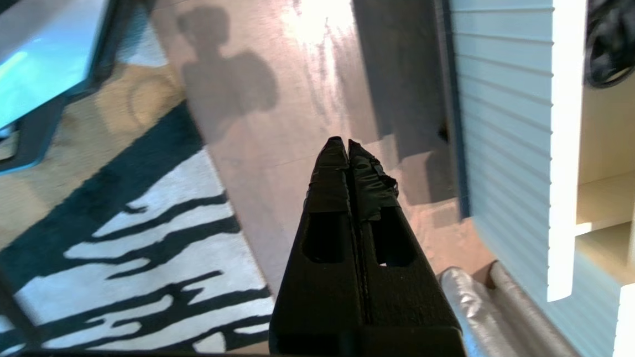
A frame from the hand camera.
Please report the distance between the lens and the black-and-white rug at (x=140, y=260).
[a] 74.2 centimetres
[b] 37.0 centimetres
a

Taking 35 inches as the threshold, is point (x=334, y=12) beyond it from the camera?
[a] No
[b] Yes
a

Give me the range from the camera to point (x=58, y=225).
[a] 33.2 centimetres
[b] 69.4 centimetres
b

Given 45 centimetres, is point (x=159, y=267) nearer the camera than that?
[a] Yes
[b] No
b

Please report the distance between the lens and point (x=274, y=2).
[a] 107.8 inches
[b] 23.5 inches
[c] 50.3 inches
b

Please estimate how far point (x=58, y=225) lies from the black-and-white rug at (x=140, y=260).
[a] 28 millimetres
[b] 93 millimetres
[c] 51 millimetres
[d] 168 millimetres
d

